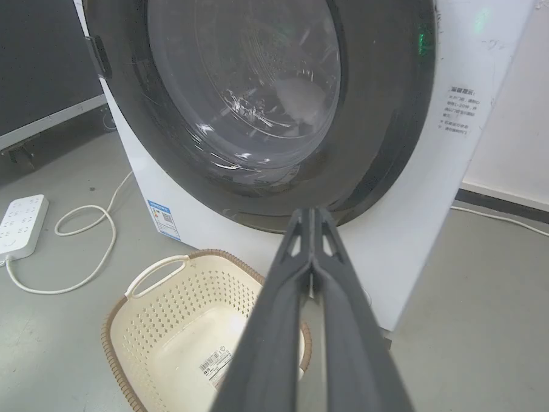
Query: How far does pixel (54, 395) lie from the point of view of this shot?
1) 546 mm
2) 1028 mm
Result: 1) 546 mm
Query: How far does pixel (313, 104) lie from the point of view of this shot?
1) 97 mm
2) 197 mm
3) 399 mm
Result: 3) 399 mm
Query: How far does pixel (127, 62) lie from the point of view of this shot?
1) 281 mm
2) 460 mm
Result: 2) 460 mm
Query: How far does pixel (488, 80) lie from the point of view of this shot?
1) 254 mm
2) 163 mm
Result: 1) 254 mm
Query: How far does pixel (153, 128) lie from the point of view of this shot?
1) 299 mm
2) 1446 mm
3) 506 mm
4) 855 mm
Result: 3) 506 mm
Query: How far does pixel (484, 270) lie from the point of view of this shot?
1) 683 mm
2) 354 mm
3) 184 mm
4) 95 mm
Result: 1) 683 mm
